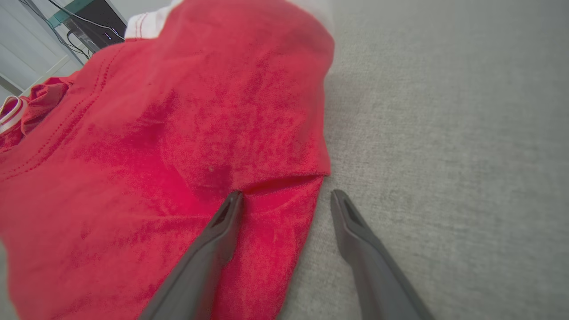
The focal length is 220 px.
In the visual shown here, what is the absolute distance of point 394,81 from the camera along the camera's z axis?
11.8 centimetres

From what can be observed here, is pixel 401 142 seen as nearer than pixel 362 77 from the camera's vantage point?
Yes

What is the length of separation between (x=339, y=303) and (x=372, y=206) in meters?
0.037

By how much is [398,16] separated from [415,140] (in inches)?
4.72

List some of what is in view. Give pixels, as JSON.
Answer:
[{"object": "garment", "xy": [156, 133]}]

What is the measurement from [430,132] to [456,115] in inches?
0.54

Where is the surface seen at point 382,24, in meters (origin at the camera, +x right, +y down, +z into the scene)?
(0.071, -0.110, 0.155)

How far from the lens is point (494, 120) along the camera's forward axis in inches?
3.35

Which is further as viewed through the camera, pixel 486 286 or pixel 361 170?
pixel 361 170

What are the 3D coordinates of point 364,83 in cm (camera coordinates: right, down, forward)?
(4.6, -5.4, 12.5)

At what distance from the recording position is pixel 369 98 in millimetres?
118

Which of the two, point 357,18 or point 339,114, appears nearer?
point 339,114

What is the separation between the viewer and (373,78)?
0.125 metres

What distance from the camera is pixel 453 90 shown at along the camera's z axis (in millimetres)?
100

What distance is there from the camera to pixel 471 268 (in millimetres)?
65

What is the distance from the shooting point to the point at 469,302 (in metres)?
0.062

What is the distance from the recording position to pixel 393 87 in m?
0.115

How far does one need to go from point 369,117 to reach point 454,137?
37mm
